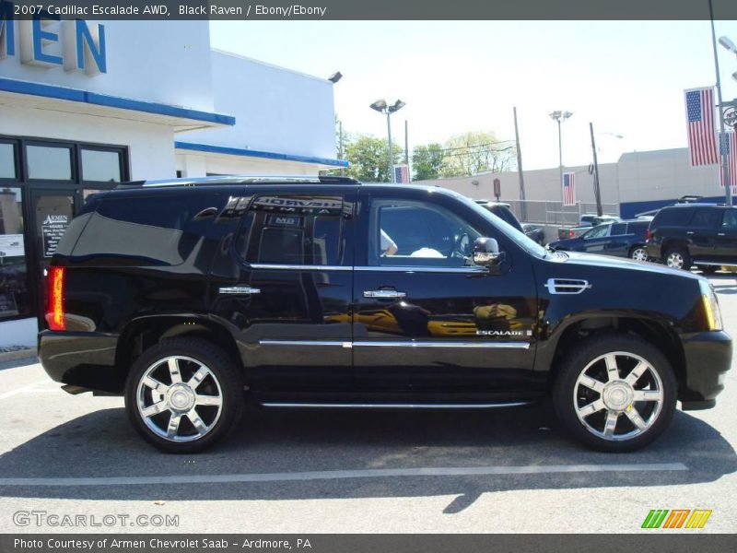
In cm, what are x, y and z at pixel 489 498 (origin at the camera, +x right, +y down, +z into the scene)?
(71, 130, 421)

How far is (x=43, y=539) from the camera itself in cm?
381

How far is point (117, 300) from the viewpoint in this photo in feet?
17.0

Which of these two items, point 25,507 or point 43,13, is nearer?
point 25,507

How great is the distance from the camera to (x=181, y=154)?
50.5 feet

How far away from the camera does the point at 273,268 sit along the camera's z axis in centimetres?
507

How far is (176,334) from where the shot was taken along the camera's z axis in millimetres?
5254

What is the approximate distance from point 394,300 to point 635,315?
1623 mm

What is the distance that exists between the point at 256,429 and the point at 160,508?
1.63 m

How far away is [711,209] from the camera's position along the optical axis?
18.3 m

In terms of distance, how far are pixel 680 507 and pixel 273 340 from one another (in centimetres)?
274

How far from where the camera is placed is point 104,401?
6785 millimetres

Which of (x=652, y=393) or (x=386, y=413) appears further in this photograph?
(x=386, y=413)

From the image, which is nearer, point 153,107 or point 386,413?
point 386,413

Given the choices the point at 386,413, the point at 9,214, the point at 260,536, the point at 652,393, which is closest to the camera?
the point at 260,536

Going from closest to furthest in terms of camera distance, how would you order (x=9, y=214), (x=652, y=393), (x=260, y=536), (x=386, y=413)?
(x=260, y=536)
(x=652, y=393)
(x=386, y=413)
(x=9, y=214)

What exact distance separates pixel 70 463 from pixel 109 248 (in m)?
1.54

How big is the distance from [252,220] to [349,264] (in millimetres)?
808

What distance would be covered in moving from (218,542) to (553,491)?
1957 millimetres

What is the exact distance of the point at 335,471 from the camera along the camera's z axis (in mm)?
4730

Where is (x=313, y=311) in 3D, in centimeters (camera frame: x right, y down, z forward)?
(-38, 25, 498)

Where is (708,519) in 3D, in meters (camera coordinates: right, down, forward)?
(1.83, 1.30, 3.86)

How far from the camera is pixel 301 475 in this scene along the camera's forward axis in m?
4.68
